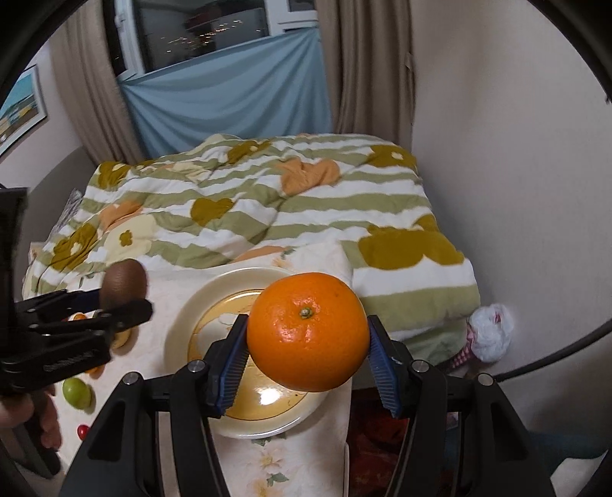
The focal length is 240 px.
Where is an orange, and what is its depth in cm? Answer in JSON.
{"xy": [306, 327], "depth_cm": 9.1}
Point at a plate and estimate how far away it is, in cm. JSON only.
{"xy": [264, 410], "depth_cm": 20.3}
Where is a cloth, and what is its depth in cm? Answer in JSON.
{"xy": [260, 88], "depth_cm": 107.4}
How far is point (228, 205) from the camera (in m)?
0.724
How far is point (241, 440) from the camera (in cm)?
18.6
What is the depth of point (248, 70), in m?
0.973
